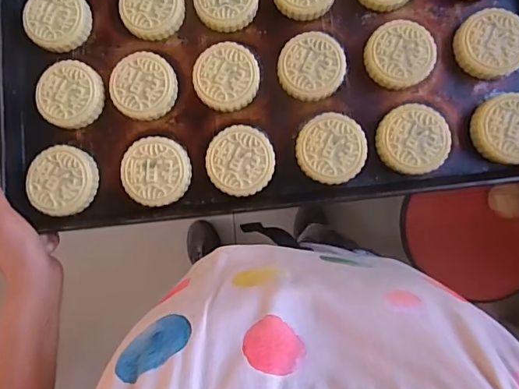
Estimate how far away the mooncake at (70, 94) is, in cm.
48.6
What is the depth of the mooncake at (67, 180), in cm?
47.0
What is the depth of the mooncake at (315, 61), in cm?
47.8
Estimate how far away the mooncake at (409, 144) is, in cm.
46.1
